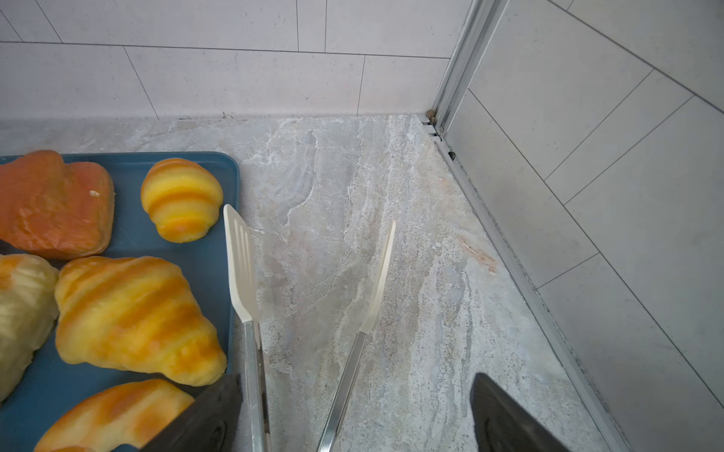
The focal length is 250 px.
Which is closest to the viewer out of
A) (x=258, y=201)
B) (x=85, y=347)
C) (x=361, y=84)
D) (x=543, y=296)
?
(x=85, y=347)

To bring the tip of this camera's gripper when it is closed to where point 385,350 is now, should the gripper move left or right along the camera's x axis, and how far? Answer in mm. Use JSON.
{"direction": "right", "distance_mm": 35}

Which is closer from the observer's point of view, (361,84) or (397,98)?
(361,84)

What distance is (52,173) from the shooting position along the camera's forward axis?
0.24 meters

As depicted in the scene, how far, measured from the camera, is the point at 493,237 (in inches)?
13.91

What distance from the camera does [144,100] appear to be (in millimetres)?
355

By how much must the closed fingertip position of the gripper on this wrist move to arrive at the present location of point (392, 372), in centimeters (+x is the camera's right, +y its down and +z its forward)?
(3.9, 5.5, 12.9)

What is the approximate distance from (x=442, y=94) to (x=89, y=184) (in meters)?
0.49

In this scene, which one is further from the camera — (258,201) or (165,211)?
(258,201)

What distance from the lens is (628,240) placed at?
238 mm

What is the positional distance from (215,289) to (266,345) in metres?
0.07

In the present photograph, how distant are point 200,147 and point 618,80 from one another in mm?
454

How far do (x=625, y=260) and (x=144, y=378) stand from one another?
1.427 ft

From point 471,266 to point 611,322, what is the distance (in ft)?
0.46

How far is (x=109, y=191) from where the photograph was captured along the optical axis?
26.2 cm

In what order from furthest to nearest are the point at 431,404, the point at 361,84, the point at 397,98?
1. the point at 397,98
2. the point at 361,84
3. the point at 431,404

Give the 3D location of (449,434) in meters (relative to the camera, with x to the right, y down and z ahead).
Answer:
(0.081, 0.144, 0.205)

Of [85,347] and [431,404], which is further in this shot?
[431,404]

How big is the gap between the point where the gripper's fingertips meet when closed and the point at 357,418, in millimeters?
135

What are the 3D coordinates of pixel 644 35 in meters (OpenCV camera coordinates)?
(0.243, -0.161, 0.211)

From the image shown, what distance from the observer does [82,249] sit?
225 millimetres

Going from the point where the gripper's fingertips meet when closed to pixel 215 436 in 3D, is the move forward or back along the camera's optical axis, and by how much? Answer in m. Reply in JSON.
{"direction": "back", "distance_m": 0.018}

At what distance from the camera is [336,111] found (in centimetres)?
42.5

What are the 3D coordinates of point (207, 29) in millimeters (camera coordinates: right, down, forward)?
(-171, -245, 309)

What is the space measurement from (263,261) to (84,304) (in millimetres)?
131

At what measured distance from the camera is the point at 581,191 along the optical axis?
0.886 feet

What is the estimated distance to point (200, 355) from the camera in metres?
0.19
